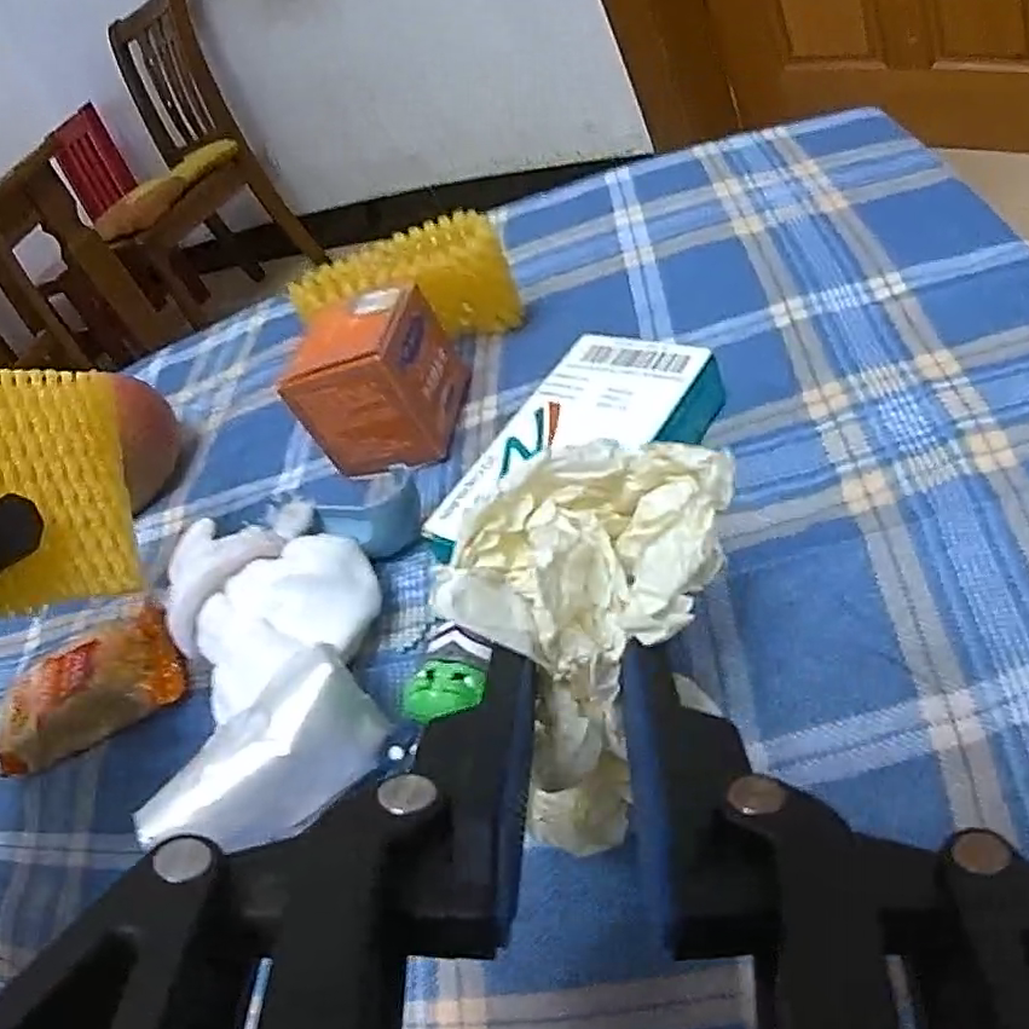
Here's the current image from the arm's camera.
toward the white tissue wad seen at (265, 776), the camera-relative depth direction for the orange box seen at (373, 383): closer
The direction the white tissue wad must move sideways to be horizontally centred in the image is right.
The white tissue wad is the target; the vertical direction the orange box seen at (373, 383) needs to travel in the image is down.
